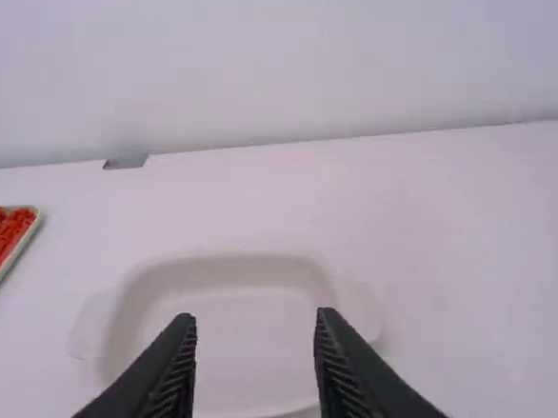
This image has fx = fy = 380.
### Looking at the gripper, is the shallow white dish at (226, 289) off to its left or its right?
left

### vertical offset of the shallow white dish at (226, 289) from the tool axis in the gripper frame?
16.6 cm down

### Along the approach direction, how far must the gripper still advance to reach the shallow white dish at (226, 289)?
21.1 cm

